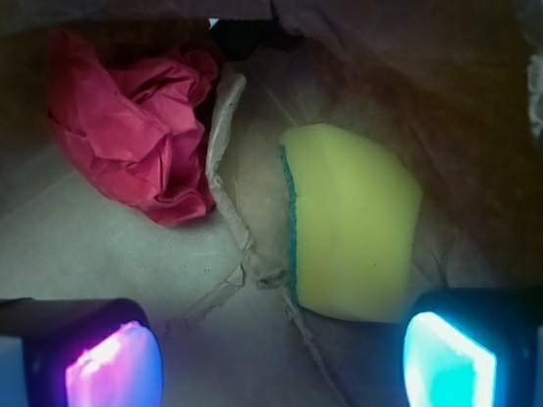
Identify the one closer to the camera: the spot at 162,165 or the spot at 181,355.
the spot at 162,165
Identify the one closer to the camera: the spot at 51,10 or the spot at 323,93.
the spot at 51,10
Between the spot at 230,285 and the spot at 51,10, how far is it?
roughly 9.4 centimeters
